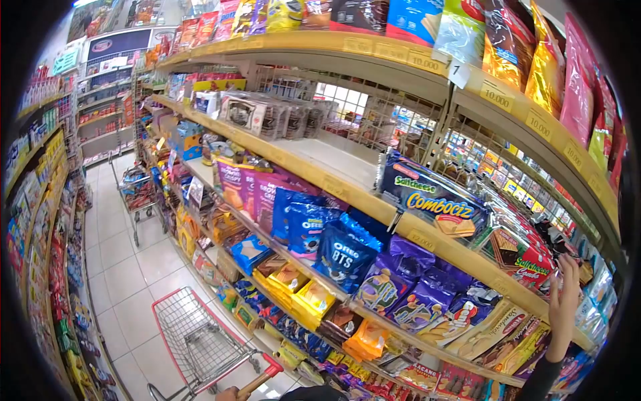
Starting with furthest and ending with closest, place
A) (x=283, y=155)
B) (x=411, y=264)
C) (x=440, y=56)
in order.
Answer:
1. (x=283, y=155)
2. (x=411, y=264)
3. (x=440, y=56)

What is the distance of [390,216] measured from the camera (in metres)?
0.32

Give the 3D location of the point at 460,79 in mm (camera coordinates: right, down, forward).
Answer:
(185, -164, 187)

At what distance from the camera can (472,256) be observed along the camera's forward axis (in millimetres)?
251

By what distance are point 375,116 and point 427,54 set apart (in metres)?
0.44

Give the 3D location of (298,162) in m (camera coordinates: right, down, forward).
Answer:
(-0.041, -0.076, 0.381)

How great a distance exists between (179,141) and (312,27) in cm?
79.3

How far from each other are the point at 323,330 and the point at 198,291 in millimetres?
1038

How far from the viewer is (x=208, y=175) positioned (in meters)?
0.74

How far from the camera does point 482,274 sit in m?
0.24

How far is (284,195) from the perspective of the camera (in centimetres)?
49.7

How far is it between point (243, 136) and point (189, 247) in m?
1.00

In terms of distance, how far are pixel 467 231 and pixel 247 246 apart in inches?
25.01

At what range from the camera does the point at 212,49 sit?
1.400ft

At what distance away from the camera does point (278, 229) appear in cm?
51.9

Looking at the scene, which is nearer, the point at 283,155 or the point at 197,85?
the point at 283,155

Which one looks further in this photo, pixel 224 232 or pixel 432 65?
pixel 224 232

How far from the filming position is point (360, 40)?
24.3cm

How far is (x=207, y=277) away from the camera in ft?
3.45

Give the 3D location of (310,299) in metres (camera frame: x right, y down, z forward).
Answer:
(-0.027, 0.252, 0.499)

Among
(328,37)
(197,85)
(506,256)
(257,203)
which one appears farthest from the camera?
(197,85)

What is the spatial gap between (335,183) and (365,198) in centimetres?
6.0

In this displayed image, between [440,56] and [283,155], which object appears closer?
[440,56]
